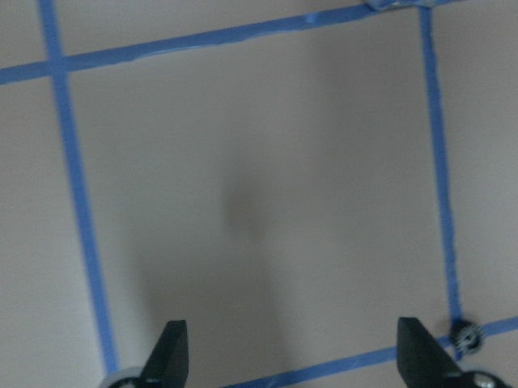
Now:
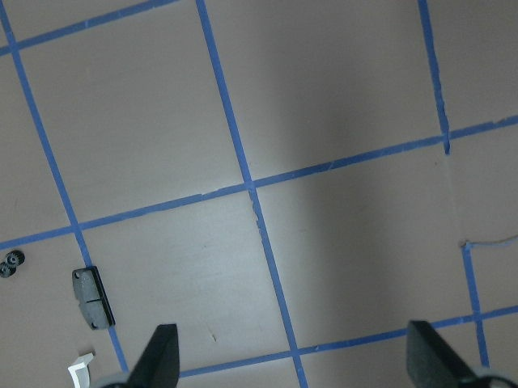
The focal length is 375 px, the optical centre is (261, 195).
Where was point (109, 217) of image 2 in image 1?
out of view
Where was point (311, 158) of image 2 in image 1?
[244, 363]
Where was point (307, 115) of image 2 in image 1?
[242, 291]
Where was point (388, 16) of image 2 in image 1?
[379, 143]
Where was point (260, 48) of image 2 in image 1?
[164, 176]
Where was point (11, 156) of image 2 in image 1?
out of view
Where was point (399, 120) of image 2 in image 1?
[390, 306]
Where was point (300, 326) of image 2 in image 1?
out of view
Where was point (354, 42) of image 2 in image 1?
[323, 179]
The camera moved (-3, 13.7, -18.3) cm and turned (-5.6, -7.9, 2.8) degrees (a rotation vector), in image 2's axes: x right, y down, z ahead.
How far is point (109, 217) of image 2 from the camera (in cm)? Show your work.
In image 1: out of view, so can't triangulate
Estimated depth ~ 49.0 cm
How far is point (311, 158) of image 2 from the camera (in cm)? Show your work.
In image 1: (244, 363)
Lens distortion: small
Corrected for the turn = (244, 363) rotated by (5.6, 7.9, -2.8) degrees = (303, 321)
Parallax in y = 321 - 158 = 163 px
Pixels from centre = 321 - 195 = 126 px
Depth = (focal length * move down - pixels from centre * move ahead) / parallax = (375 * 13.7 - 126 * (-18.3)) / 163 = (5137.5 - (-2305.8)) / 163 = 7443.3 / 163 = 45.7 cm
